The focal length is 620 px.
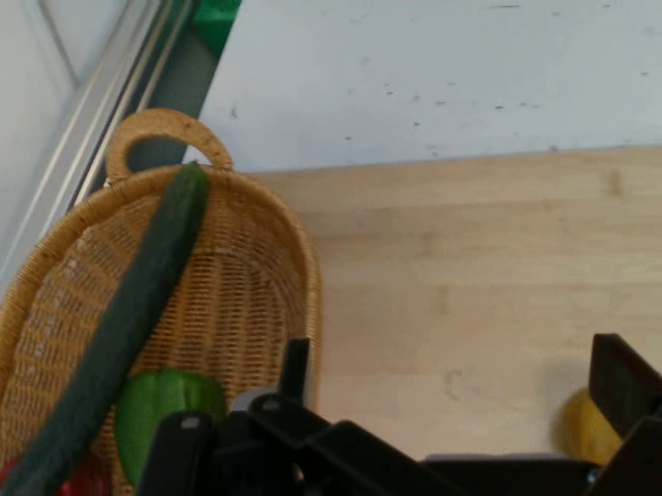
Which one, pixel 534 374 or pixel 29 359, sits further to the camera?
pixel 29 359

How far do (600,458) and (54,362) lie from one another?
1.353 feet

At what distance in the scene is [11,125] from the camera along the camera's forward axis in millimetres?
676

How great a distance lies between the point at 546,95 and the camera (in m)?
0.558

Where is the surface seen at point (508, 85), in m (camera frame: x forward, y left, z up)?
(0.574, -0.161, 0.148)

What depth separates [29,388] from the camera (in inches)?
19.67

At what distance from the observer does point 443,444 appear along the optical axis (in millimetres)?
437

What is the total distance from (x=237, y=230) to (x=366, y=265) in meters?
0.118

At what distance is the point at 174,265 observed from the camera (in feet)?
1.510

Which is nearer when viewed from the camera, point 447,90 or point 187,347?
point 187,347

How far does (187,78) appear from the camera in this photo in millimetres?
829

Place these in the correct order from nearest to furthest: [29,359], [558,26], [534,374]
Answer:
[534,374], [29,359], [558,26]

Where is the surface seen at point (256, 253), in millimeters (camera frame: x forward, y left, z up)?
(534, 65, -5)

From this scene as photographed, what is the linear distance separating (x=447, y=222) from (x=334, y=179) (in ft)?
0.366

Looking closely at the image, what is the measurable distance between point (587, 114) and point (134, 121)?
373 millimetres

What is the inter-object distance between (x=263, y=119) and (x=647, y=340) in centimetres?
39.9

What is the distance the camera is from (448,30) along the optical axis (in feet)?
2.043

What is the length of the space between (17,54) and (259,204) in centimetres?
36.8

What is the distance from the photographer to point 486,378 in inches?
17.71

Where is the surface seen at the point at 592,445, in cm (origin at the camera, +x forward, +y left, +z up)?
(36.7, -15.1, -11.6)

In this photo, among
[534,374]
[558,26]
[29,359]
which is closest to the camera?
[534,374]

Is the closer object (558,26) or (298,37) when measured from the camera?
(558,26)

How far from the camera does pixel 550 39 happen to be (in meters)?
0.584
